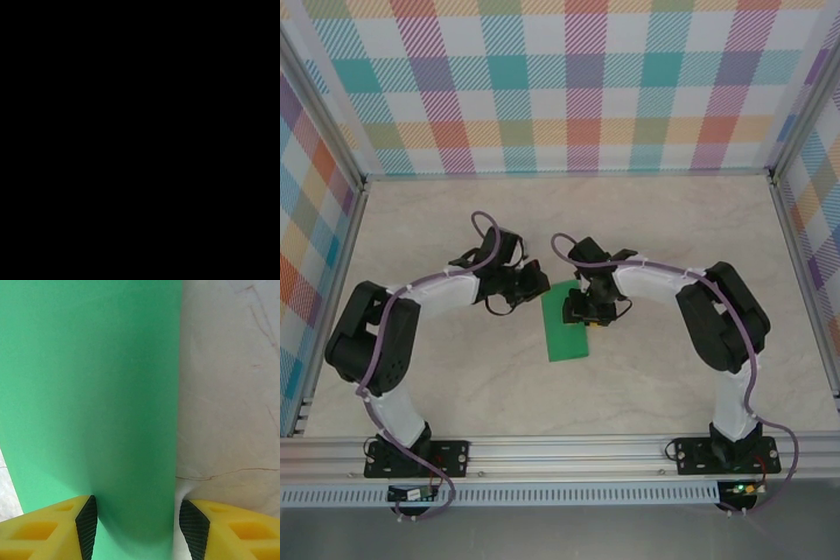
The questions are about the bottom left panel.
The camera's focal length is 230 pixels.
Q1. Quick one: lateral offset from the jaws to the green paper located at (78,385)? No need to be exact.
A1. 0.02 meters to the left.

Q2. Estimate how much forward motion is left before the fingertips come level with the green paper located at (78,385). No need to be exact.
A2. ~0.01 meters.

